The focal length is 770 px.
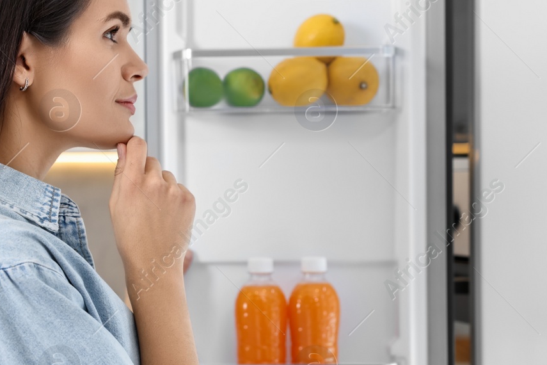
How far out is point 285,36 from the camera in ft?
4.17

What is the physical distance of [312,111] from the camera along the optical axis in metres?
1.21

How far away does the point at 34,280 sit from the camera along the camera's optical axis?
0.52 meters

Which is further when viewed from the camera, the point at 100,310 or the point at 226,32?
the point at 226,32

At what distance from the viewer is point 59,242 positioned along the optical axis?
1.96 ft

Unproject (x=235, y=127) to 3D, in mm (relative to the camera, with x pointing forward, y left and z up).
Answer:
(1258, 63, 89)

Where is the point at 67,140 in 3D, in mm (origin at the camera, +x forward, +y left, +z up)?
(689, 187, 39)

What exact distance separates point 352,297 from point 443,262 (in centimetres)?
15

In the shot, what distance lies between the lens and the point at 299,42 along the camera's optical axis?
1232 mm

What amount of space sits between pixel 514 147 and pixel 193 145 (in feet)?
1.60

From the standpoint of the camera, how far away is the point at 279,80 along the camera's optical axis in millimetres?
1191

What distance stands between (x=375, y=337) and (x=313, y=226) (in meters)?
0.21

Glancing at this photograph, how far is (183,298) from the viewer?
0.68 m

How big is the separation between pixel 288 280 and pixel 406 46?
1.35ft

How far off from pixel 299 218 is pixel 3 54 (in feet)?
2.32

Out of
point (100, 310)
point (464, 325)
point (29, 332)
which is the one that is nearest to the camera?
point (29, 332)

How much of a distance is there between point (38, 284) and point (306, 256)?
0.77 metres

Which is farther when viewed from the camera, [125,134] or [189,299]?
[189,299]

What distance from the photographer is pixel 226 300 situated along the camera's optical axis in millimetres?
1235

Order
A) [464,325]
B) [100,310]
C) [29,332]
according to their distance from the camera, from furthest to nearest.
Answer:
[464,325] > [100,310] > [29,332]

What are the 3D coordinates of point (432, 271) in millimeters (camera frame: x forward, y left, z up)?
(1228, -246, -139)

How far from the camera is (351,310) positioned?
1.26 metres

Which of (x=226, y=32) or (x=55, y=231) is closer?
(x=55, y=231)
